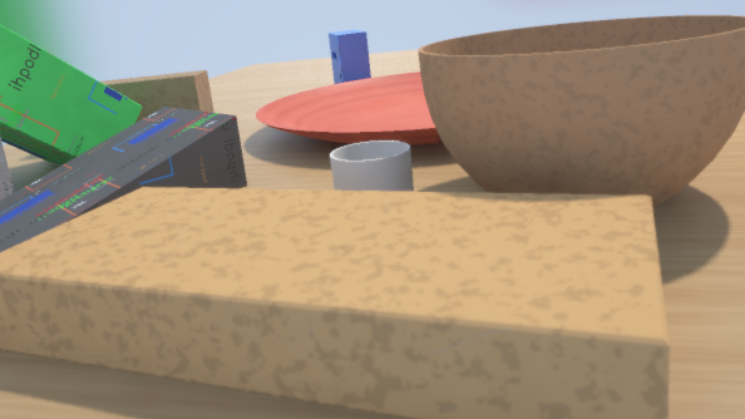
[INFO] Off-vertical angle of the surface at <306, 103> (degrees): 65
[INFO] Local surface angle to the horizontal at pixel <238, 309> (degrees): 90
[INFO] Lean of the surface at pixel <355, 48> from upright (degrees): 0
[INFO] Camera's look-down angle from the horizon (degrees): 19
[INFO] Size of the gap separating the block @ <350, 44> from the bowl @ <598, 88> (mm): 259
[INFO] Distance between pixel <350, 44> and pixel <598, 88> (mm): 374
